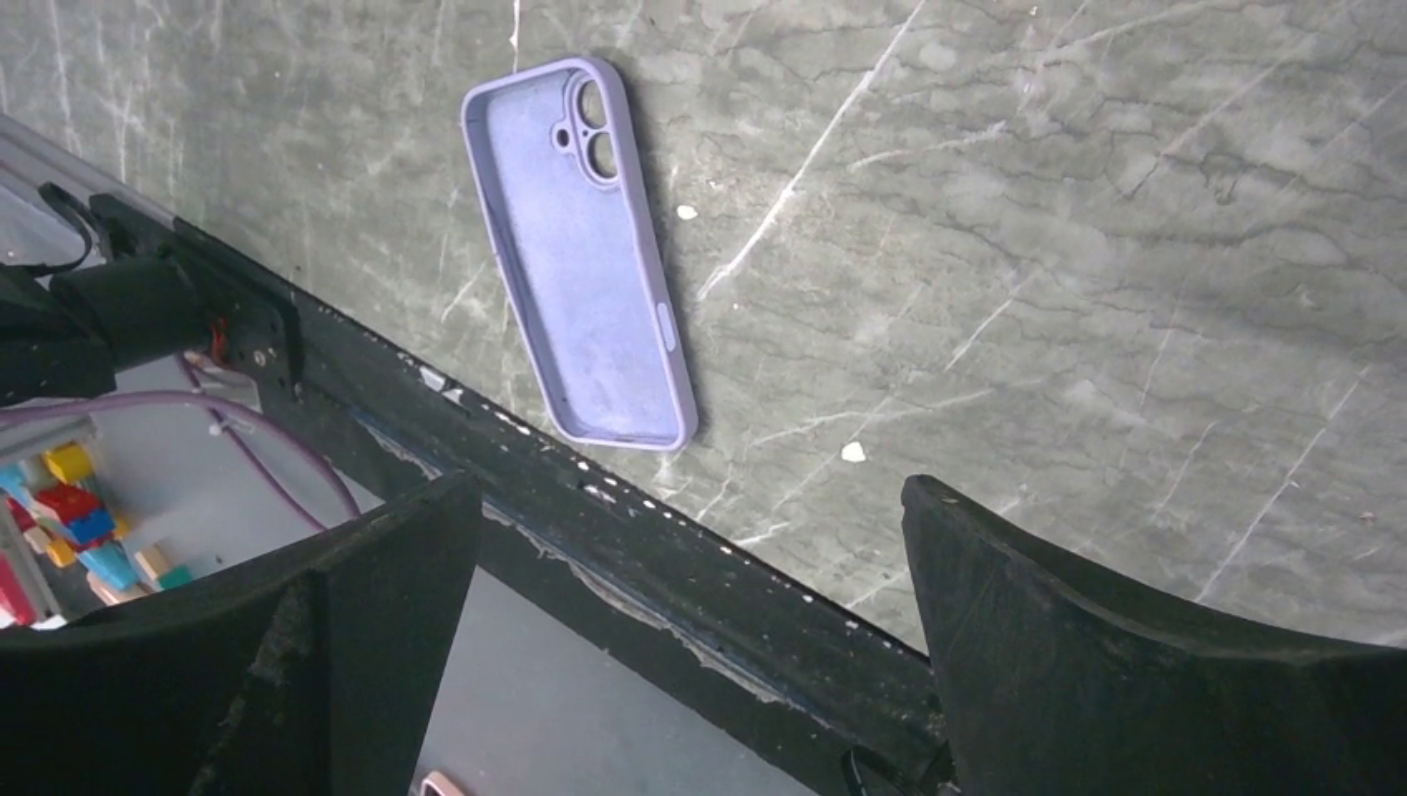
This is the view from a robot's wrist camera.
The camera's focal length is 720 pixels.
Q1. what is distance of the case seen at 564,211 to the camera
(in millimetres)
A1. 283 mm.

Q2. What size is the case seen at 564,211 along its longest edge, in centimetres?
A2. 15 cm.

